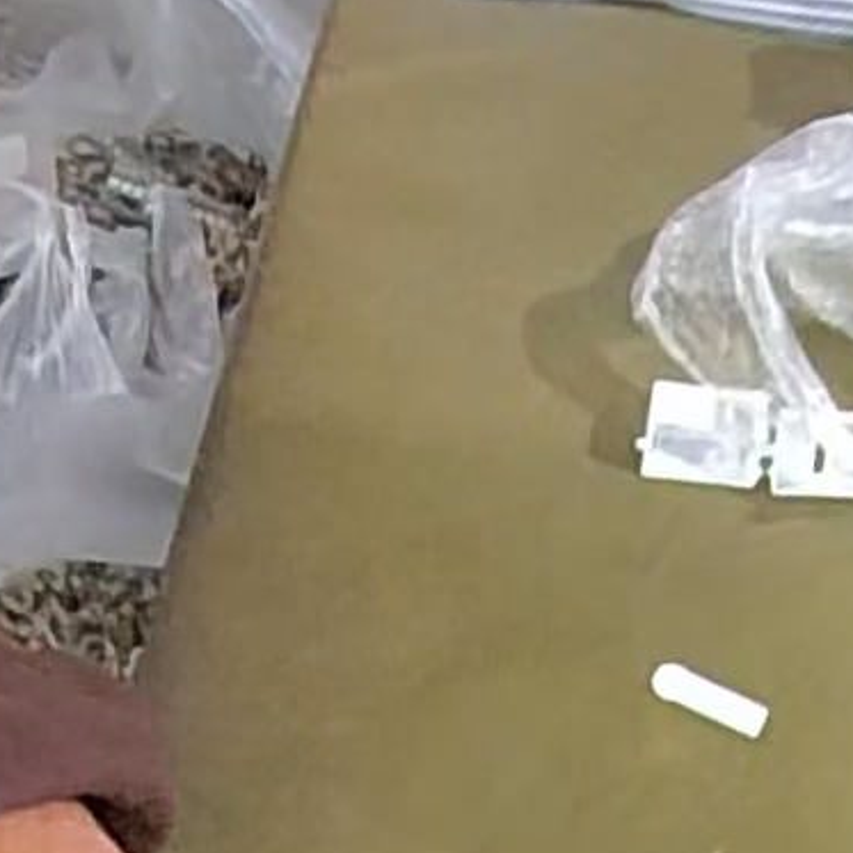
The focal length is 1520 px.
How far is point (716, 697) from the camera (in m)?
0.290
